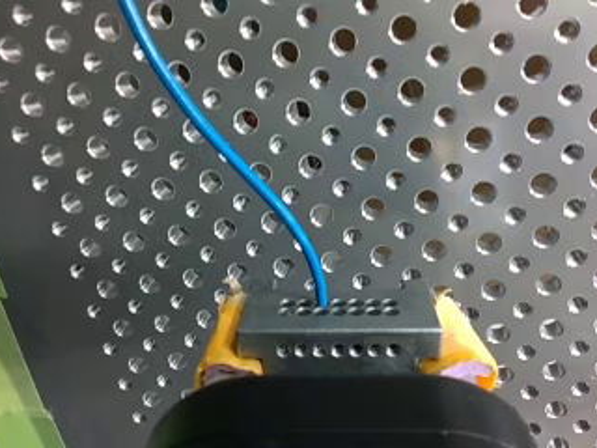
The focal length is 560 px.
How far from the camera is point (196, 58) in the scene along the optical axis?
201 mm

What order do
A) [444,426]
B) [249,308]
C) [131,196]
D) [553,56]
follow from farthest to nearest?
[131,196]
[553,56]
[249,308]
[444,426]

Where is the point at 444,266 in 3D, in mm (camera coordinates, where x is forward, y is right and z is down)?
(215, 57, 16)

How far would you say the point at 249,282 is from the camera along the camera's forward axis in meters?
0.23

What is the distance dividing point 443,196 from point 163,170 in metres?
0.11

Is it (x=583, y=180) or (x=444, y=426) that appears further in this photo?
(x=583, y=180)

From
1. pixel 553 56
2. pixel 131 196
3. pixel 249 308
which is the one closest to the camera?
pixel 249 308

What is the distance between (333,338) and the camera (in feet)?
0.36

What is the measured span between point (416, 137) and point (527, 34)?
0.05m

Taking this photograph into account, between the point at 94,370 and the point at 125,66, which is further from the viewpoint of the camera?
the point at 94,370

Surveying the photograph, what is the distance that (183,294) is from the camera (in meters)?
0.24

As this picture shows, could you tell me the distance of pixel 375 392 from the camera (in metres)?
0.08

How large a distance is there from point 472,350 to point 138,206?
157 mm

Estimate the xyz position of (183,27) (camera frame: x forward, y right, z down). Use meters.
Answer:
(0.198, -0.039, -0.068)

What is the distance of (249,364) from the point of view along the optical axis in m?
0.11

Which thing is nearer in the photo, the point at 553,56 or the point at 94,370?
the point at 553,56

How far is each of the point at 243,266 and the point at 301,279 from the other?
0.02m

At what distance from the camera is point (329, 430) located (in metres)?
0.08

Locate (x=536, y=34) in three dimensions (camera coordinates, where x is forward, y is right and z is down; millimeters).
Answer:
(178, 76, -60)

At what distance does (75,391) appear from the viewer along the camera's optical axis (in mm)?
276

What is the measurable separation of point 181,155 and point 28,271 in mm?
92

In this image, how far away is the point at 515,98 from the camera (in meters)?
0.19
